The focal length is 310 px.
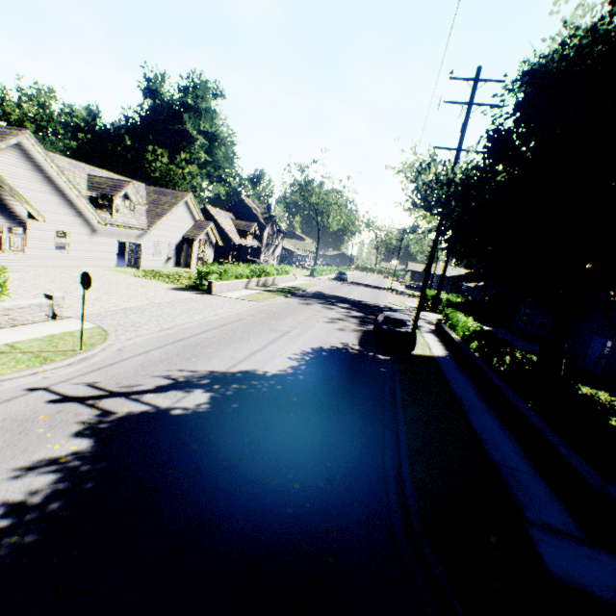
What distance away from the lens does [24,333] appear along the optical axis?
31.0ft

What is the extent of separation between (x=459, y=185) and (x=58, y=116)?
77196 millimetres

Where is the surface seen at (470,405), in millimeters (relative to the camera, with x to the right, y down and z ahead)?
(5410, 3259, 10273)

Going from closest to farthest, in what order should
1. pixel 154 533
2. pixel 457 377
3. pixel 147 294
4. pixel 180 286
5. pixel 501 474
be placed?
pixel 154 533 → pixel 501 474 → pixel 457 377 → pixel 147 294 → pixel 180 286

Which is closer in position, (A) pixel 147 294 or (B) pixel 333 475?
(B) pixel 333 475

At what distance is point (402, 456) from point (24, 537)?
6.35 meters

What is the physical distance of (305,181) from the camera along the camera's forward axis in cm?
6038

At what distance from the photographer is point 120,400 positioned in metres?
7.08

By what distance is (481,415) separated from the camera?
969cm

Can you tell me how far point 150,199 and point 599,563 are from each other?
36090 millimetres

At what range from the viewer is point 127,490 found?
476 centimetres

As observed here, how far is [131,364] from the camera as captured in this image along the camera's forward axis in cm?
895

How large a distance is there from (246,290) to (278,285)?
290 inches

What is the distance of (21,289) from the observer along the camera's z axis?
14375 millimetres

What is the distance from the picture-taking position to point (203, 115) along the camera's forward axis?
6638cm

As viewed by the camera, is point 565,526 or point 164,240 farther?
point 164,240

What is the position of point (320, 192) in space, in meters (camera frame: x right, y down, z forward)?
(2.46, -23.53, 63.00)

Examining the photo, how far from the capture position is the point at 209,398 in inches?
309

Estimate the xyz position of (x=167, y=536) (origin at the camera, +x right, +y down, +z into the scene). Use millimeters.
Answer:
(-1893, 3091, 4164)

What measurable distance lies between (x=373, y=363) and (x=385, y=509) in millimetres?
8038

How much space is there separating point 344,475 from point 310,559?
1918mm

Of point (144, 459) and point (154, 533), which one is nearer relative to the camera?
point (154, 533)

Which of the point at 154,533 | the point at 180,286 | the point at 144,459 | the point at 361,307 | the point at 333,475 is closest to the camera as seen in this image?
the point at 154,533
